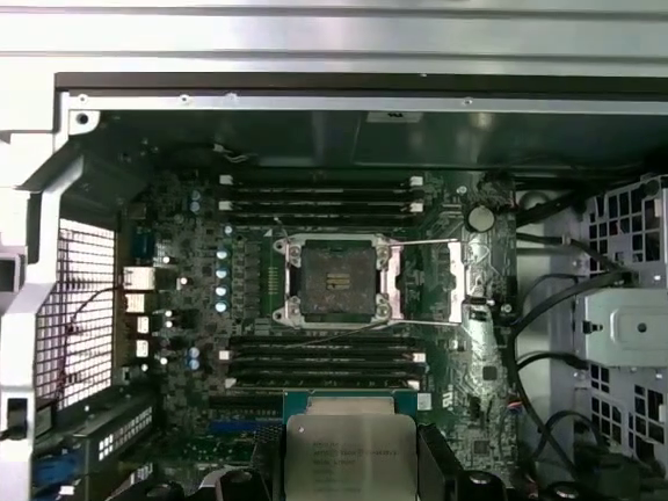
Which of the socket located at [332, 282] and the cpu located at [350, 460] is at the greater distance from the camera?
socket
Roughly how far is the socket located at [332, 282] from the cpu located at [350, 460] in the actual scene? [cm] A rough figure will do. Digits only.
22
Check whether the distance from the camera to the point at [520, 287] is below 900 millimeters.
Yep.
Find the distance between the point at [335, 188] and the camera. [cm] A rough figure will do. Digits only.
37
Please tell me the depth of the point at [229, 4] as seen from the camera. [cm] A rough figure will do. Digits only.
40
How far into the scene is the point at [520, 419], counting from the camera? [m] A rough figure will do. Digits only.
0.38
